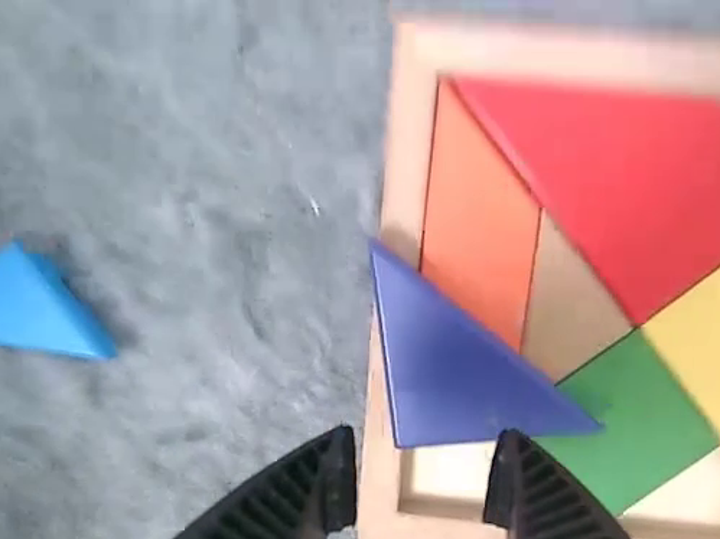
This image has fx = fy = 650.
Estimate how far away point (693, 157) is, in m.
0.141
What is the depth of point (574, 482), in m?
0.109
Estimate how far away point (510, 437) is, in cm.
12.1
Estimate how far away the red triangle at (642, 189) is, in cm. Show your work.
Real size ≈ 4.8 cm
Endpoints: (630, 317), (652, 95)
Apparent size = √((652 − 630)² + (317 − 95)²) = 223 px
Depth = focal length × real size ÷ apparent size = 650 × 4.8 ÷ 223 = 14.0 cm
